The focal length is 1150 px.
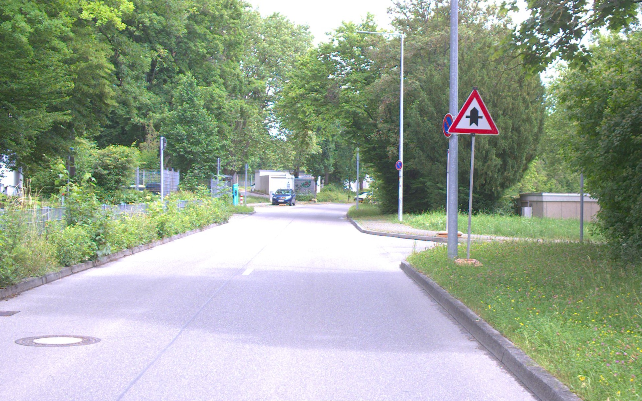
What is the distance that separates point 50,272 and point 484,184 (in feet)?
124

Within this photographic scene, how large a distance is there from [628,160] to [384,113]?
133ft

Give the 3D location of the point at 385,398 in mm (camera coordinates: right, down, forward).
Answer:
(470, 1428, 8149)

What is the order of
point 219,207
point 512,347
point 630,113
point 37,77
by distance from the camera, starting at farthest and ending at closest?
point 219,207 > point 37,77 > point 630,113 > point 512,347

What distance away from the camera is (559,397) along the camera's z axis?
25.6 feet

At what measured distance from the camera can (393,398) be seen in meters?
8.21

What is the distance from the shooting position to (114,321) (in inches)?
483

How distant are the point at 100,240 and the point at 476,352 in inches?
424

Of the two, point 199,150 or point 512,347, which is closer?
point 512,347

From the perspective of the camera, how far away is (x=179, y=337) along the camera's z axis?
11225 millimetres

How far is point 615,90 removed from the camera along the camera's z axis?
2010cm

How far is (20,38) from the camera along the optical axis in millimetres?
33363

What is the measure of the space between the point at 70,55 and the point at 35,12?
3.67 meters

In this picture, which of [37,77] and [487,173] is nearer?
[37,77]

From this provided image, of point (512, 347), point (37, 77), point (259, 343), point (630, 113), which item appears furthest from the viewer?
point (37, 77)

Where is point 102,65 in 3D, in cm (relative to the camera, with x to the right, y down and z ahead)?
(-806, -484, 4268)

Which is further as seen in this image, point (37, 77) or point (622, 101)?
point (37, 77)

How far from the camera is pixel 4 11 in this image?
3437 cm

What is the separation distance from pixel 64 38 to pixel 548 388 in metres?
34.9

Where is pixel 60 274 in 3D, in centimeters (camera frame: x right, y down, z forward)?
(-384, 115, 1705)

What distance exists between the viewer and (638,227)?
780 inches

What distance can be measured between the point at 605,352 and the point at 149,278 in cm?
1052

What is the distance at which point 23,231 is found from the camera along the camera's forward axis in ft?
50.8
